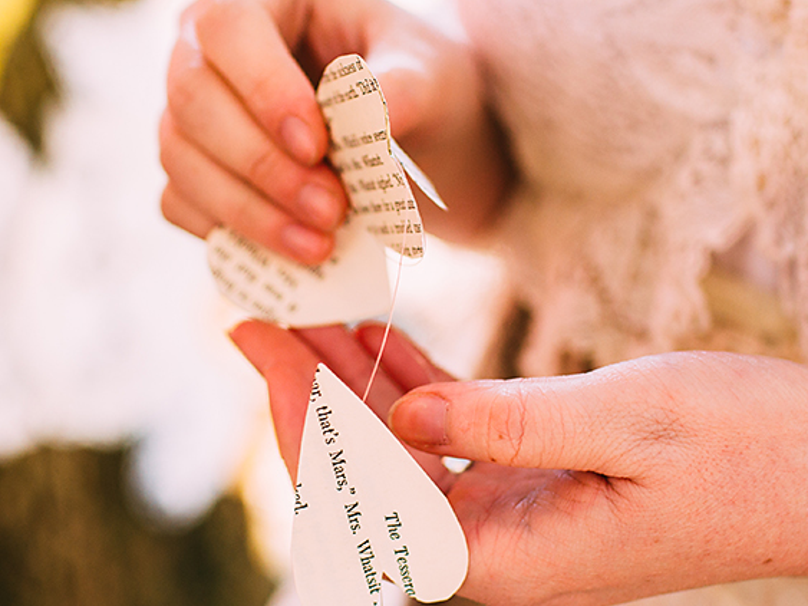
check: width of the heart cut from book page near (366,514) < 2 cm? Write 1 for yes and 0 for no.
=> 0
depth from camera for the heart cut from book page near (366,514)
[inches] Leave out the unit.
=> 11
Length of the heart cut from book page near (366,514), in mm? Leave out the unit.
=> 64
